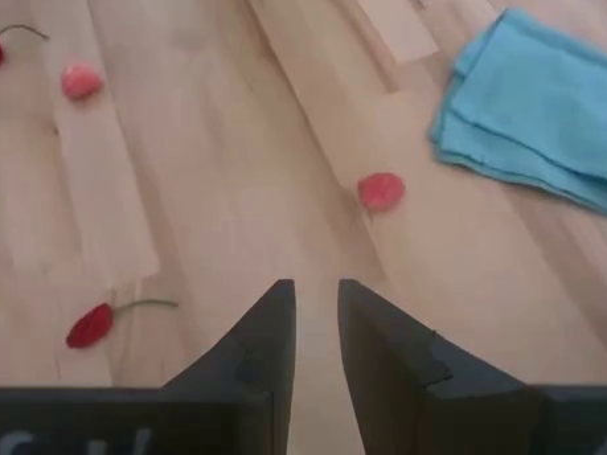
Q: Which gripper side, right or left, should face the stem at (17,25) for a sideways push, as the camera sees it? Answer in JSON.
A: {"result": "left"}
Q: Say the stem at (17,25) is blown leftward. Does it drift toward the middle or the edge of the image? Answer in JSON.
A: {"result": "the edge"}
